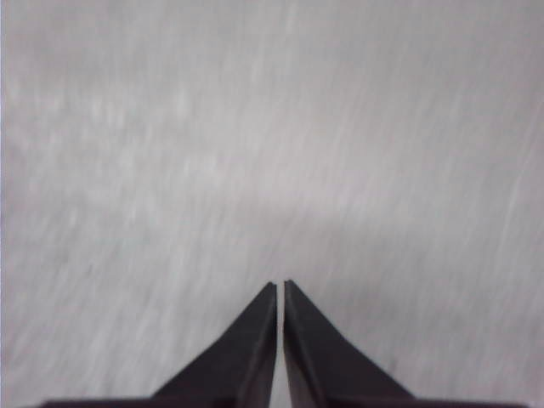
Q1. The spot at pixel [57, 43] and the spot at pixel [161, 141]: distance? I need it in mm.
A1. 216

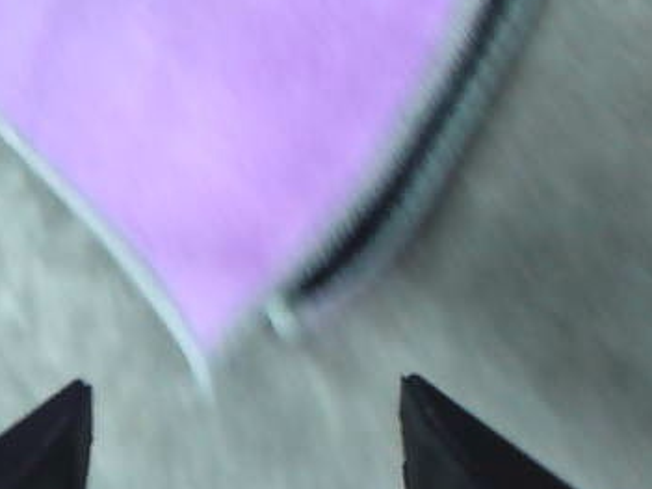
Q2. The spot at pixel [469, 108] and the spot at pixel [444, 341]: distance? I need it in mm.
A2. 50

